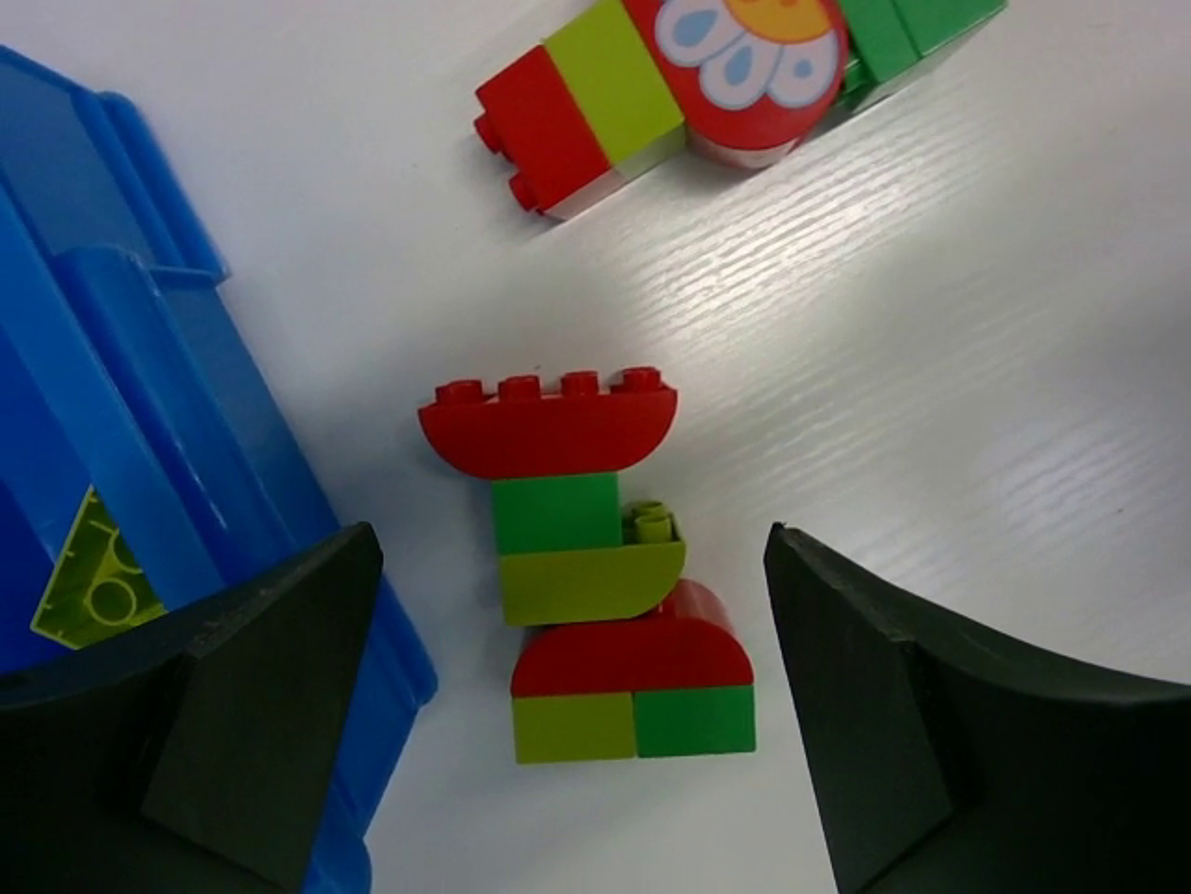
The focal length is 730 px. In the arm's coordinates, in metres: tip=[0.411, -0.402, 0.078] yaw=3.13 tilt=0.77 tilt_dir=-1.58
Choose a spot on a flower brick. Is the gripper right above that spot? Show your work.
Flower brick: pixel (726, 66)
Where the gripper would land: (574, 510)
Offset right in the picture ≈ 0.035 m
Offset up in the picture ≈ 0.100 m
Picture right, in the arm's axes = (cos(yaw), sin(yaw)) = (cos(3.13), sin(3.13)) = (-1.000, 0.012)
Picture up, in the arm's axes = (-sin(yaw), cos(yaw)) = (-0.012, -1.000)
Move = offset right × picture right + offset up × picture up = 0.035 × (-1.000, 0.012) + 0.100 × (-0.012, -1.000) = (-0.036, -0.100) m
New position = tip + move = (0.411, -0.402) + (-0.036, -0.100) = (0.375, -0.502) m
Distance to move = √((-0.036)² + (-0.100)²) = 0.106 m
Lined up (within 0.02 m)? 0.106 ≥ 0.02, so no
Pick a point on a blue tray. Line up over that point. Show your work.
Blue tray: pixel (112, 410)
Where the gripper would land: (574, 510)
Offset right in the picture ≈ -0.080 m
Offset up in the picture ≈ 0.027 m
Picture right, in the arm's axes = (cos(yaw), sin(yaw)) = (cos(3.13), sin(3.13)) = (-1.000, 0.012)
Picture up, in the arm's axes = (-sin(yaw), cos(yaw)) = (-0.012, -1.000)
Move = offset right × picture right + offset up × picture up = -0.080 × (-1.000, 0.012) + 0.027 × (-0.012, -1.000) = (0.080, -0.028) m
New position = tip + move = (0.411, -0.402) + (0.080, -0.028) = (0.491, -0.430) m
Distance to move = √(0.080² + (-0.028)²) = 0.085 m
Lined up before the move (within 0.02 m)? 0.085 ≥ 0.02, so no
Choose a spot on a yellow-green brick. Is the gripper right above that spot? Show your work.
Yellow-green brick: pixel (93, 578)
Where the gripper would land: (574, 510)
Offset right in the picture ≈ -0.123 m
Offset up in the picture ≈ -0.017 m
Picture right, in the arm's axes = (cos(yaw), sin(yaw)) = (cos(3.13), sin(3.13)) = (-1.000, 0.012)
Picture up, in the arm's axes = (-sin(yaw), cos(yaw)) = (-0.012, -1.000)
Move = offset right × picture right + offset up × picture up = -0.123 × (-1.000, 0.012) + (-0.017) × (-0.012, -1.000) = (0.123, 0.016) m
New position = tip + move = (0.411, -0.402) + (0.123, 0.016) = (0.534, -0.386) m
Distance to move = √(0.123² + 0.016²) = 0.124 m
Lined up (within 0.02 m)? 0.124 ≥ 0.02, so no
